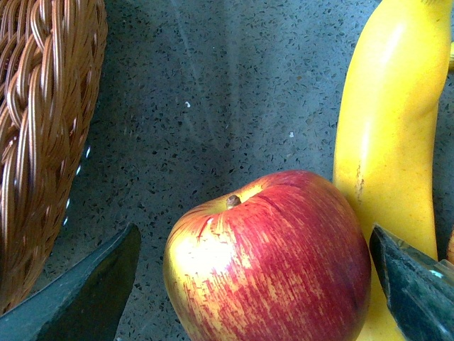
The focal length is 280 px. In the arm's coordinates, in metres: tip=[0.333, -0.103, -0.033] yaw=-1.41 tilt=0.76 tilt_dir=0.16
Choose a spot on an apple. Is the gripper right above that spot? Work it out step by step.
Apple: at (269, 256)
Spot straight below the gripper: (251, 233)
Offset right in the picture ≈ 0.002 m
Offset up in the picture ≈ -0.006 m
Picture right, in the arm's axes = (cos(yaw), sin(yaw)) = (cos(-1.41), sin(-1.41)) = (0.160, -0.987)
Picture up, in the arm's axes = (-sin(yaw), cos(yaw)) = (0.987, 0.160)
Move = offset right × picture right + offset up × picture up = 0.002 × (0.160, -0.987) + (-0.006) × (0.987, 0.160) = (-0.006, -0.003) m
Target = tip + move = (0.333, -0.103) + (-0.006, -0.003) = (0.327, -0.106) m
Distance to move = √((-0.006)² + (-0.003)²) = 0.007 m
Lined up (within 0.02 m)? 0.007 < 0.02, so yes
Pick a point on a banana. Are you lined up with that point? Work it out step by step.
Banana: at (394, 142)
Spot straight below the gripper: (251, 233)
Offset right in the picture ≈ 0.057 m
Offset up in the picture ≈ 0.037 m
Picture right, in the arm's axes = (cos(yaw), sin(yaw)) = (cos(-1.41), sin(-1.41)) = (0.160, -0.987)
Picture up, in the arm's axes = (-sin(yaw), cos(yaw)) = (0.987, 0.160)
Move = offset right × picture right + offset up × picture up = 0.057 × (0.160, -0.987) + 0.037 × (0.987, 0.160) = (0.046, -0.050) m
Target = tip + move = (0.333, -0.103) + (0.046, -0.050) = (0.379, -0.153) m
Distance to move = √(0.046² + (-0.050)²) = 0.068 m
Lined up (within 0.02 m)? 0.068 ≥ 0.02, so no
